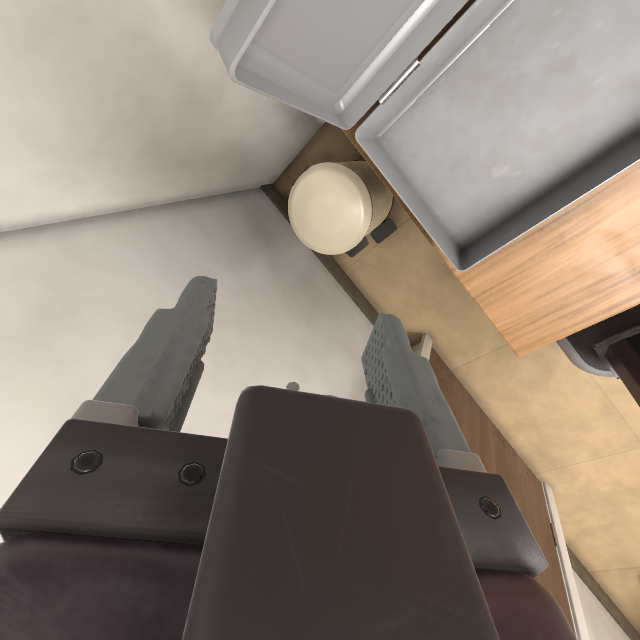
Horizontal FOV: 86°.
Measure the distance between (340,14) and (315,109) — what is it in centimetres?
5.7

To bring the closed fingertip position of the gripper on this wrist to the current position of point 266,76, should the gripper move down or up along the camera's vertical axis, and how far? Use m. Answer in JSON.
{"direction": "up", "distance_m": 0.154}

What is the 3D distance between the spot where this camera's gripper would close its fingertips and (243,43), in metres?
0.135

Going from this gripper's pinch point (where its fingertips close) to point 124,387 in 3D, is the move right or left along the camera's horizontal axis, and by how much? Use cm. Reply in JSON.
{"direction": "left", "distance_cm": 3.8}

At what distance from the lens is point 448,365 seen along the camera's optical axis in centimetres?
141.7

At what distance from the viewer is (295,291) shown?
110.4 centimetres

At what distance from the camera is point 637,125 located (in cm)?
28.2

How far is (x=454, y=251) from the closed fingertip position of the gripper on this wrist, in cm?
25.6

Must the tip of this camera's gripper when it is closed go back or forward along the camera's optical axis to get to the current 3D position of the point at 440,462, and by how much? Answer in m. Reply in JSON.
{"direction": "back", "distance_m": 0.066}

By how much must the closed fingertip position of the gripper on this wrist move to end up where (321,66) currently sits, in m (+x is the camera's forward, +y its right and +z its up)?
(0.095, 0.013, 0.188)

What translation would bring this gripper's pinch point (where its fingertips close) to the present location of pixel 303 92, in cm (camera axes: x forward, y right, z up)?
(9.9, -0.1, 17.1)

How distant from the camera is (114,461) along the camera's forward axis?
6.1cm

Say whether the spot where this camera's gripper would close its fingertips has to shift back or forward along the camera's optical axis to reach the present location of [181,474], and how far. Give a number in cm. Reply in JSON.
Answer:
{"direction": "back", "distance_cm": 9.6}

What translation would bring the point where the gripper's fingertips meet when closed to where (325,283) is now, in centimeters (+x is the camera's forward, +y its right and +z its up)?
(111.2, 3.2, 13.6)

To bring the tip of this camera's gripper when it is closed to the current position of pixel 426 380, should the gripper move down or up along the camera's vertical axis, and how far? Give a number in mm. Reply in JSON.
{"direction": "down", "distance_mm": 20}

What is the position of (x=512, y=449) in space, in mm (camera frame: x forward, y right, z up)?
(1442, 810, -545)

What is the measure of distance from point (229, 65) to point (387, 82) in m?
0.171

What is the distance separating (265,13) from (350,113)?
0.167m

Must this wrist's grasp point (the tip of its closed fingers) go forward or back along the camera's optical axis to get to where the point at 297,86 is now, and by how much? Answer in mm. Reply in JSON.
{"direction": "forward", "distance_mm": 92}

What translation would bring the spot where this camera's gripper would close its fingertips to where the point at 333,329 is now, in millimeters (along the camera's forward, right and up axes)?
(988, 57, -31)
